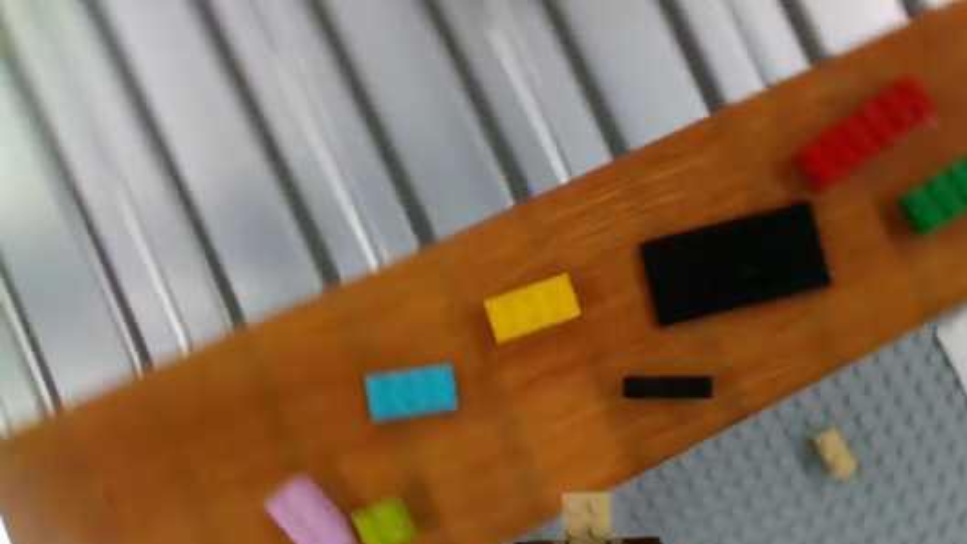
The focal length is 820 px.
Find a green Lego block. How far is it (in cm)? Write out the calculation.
Location: (385, 522)
Edges: (362, 538), (408, 516)
Size in the image = √((408 − 362)² + (538 − 516)²) = 51 px
Physical size ≈ 1.9 cm
Depth = focal length × physical size / size in the image = 820 × 1.9 / 51 = 30.5 cm
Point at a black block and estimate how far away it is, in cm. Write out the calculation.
Location: (735, 264)
Edges: (648, 286), (819, 243)
Size in the image = √((819 − 648)² + (286 − 243)²) = 176 px
Physical size ≈ 6.3 cm
Depth = focal length × physical size / size in the image = 820 × 6.3 / 176 = 29.4 cm
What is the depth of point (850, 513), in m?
0.300
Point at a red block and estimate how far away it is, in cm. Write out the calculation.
Location: (865, 134)
Edges: (807, 173), (924, 91)
Size in the image = √((924 − 807)² + (173 − 91)²) = 143 px
Physical size ≈ 4.9 cm
Depth = focal length × physical size / size in the image = 820 × 4.9 / 143 = 28.1 cm
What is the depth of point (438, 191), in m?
0.314
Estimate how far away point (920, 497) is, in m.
0.298
